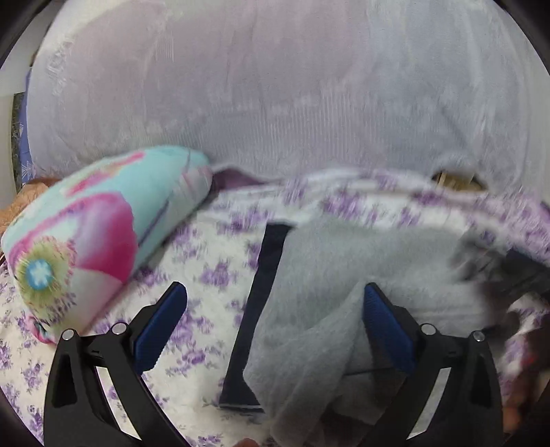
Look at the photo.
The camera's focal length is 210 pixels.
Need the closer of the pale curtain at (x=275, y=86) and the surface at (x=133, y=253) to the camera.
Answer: The surface at (x=133, y=253)
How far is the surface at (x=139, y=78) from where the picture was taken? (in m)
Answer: 0.333 m
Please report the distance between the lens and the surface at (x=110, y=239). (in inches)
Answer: 7.8 in
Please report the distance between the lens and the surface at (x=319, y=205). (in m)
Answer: 0.336 m
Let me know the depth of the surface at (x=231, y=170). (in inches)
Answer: 17.9 in
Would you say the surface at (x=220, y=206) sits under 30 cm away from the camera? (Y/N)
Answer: N
